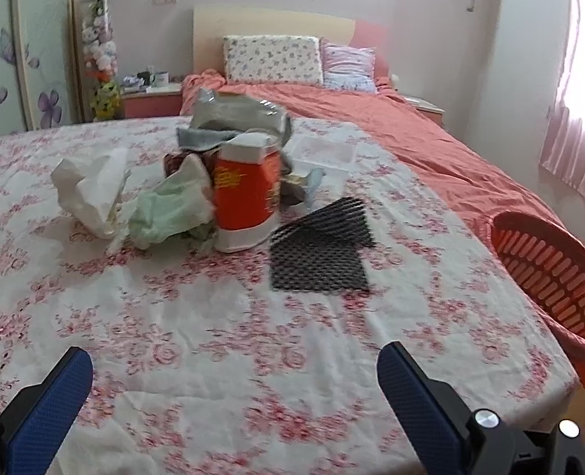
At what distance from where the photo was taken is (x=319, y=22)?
2.209 meters

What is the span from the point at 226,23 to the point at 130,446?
253.8 centimetres

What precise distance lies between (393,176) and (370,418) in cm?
34.8

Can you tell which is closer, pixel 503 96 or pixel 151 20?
pixel 151 20

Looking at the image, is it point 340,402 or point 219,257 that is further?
point 219,257

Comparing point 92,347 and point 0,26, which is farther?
point 0,26

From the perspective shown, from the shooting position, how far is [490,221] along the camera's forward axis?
16.49 inches

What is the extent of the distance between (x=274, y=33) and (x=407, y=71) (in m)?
1.232

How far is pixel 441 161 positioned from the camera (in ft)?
4.472

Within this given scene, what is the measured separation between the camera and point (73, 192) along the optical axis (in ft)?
0.871

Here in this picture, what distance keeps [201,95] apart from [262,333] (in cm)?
30.0

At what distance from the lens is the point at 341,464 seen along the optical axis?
14.9cm

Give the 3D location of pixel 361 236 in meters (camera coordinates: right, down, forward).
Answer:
(0.066, -0.001, 0.321)

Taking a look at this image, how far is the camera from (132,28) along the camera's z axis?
1.959 meters

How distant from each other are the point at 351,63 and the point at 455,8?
1.362m

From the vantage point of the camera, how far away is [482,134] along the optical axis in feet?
9.527

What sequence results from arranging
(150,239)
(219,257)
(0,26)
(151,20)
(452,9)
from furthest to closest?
1. (452,9)
2. (151,20)
3. (0,26)
4. (219,257)
5. (150,239)

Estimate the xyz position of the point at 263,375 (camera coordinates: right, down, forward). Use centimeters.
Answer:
(-1.5, 8.0, 18.9)

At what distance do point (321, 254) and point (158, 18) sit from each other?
8.223 feet

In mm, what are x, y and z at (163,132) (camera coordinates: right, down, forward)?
(-199, -169, 503)

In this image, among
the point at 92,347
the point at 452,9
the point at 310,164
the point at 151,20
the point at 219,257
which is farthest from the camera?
the point at 452,9

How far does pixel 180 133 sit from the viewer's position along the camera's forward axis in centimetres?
32.1

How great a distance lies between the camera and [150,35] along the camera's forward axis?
203.3 cm
